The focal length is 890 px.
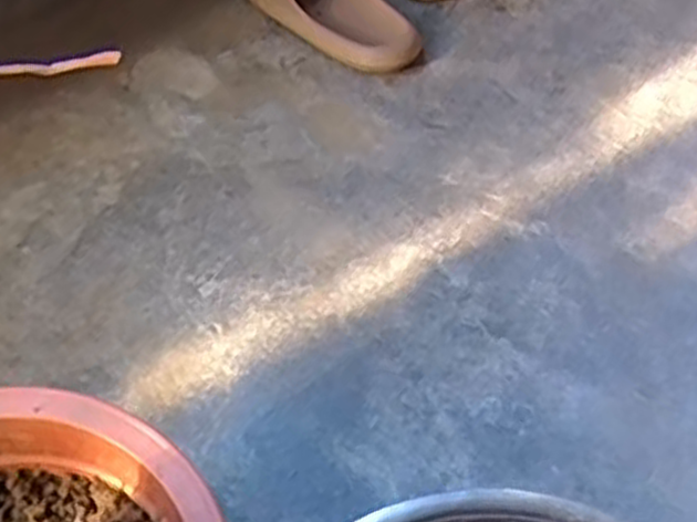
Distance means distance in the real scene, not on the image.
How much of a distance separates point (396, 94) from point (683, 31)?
36.6 centimetres

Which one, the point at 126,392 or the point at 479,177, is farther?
the point at 479,177

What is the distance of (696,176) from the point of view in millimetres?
894

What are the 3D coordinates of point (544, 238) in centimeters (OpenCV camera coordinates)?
(19.2, -2.2, 85.2)

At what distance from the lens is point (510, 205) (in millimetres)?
874

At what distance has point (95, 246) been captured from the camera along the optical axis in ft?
2.763

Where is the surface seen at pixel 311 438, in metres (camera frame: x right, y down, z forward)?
(-0.030, 0.146, 0.740)

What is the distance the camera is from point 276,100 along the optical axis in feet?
3.094

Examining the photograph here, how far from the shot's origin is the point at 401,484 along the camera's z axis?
2.360 feet

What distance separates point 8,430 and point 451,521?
11.48 inches

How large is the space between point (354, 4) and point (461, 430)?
49.6 centimetres

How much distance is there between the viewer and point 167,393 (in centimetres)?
76.4

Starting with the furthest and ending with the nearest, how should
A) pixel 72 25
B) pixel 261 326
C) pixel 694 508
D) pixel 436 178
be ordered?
pixel 72 25 → pixel 436 178 → pixel 261 326 → pixel 694 508

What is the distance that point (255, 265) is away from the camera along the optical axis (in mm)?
831

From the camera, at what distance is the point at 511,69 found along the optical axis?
38.02 inches

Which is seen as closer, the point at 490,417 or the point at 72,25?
the point at 490,417

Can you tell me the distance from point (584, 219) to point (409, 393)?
26.1 cm

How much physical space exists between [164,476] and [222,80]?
0.535 m

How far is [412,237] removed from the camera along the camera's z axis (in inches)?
33.32

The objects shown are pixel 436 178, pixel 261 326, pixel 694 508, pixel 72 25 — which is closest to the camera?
pixel 694 508

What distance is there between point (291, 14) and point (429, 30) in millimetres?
157

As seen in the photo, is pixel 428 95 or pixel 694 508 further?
pixel 428 95

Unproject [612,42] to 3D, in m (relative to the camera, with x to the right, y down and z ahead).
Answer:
(0.309, -0.256, 1.009)
